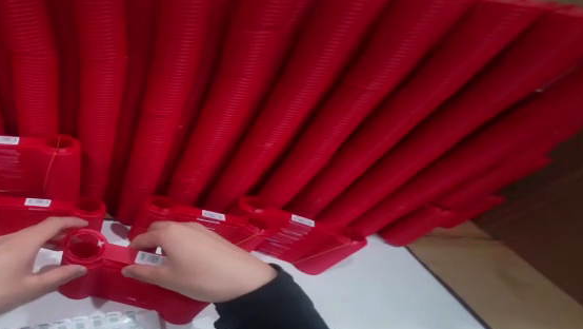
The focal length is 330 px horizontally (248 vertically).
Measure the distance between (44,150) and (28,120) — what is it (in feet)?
0.138

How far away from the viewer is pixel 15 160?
0.249m

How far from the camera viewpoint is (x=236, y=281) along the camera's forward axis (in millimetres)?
204

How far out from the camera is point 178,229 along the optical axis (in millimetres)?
230

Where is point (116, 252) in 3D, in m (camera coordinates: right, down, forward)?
(-0.129, 0.092, 0.244)

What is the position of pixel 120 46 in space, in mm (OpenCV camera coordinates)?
(-126, -130, 267)

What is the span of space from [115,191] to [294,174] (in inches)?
8.30

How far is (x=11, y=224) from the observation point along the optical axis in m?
0.263

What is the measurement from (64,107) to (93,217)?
0.145 meters

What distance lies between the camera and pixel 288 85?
1.166 ft

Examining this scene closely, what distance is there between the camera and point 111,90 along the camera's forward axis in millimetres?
285

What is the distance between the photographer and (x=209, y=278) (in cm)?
20.4

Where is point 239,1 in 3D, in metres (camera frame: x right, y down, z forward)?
(-0.041, -0.159, 0.296)

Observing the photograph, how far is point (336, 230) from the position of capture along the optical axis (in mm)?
432

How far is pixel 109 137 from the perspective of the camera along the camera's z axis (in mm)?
313

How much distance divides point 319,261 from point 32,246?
1.143ft
